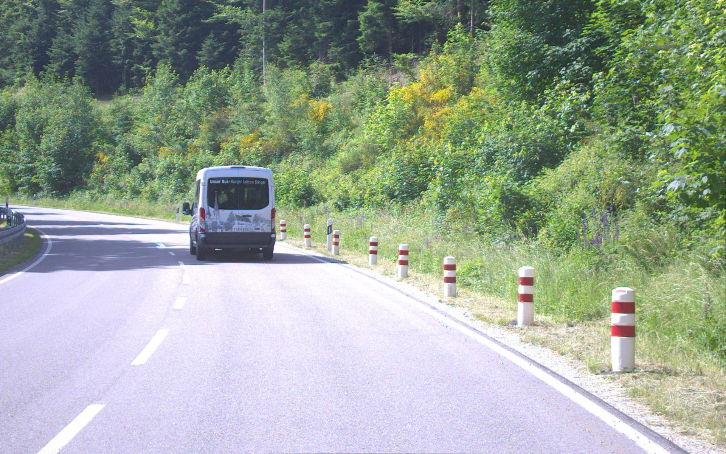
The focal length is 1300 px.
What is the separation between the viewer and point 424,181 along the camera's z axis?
4752 cm

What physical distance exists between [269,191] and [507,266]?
806 centimetres

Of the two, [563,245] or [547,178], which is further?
[547,178]

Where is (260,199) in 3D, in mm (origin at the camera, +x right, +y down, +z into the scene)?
(-2522, -562, 32607)

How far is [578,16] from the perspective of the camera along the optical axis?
138 feet

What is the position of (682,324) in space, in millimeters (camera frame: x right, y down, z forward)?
(3768, 1179, 15151)

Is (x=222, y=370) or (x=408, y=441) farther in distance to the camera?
(x=222, y=370)

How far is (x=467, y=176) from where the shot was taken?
39.2 m

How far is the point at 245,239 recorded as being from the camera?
106 feet

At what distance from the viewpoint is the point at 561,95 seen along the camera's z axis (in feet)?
121

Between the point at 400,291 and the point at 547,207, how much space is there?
8.71 meters

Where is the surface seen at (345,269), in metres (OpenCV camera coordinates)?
(-0.35, 1.05, 29.48)

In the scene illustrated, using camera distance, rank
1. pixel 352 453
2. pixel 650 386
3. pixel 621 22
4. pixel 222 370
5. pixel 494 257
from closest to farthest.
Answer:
pixel 352 453 → pixel 650 386 → pixel 222 370 → pixel 494 257 → pixel 621 22

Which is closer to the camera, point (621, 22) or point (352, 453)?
point (352, 453)

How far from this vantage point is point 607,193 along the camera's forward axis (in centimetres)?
2668

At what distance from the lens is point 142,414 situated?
9.46 meters

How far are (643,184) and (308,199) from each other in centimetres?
3913

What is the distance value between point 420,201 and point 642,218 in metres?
26.2

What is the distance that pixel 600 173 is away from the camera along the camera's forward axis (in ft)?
94.0

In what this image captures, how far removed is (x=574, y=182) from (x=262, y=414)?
21389 mm

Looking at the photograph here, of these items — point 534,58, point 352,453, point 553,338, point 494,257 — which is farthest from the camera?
point 534,58

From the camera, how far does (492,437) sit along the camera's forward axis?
8.64 m

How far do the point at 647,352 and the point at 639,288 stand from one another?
6457mm
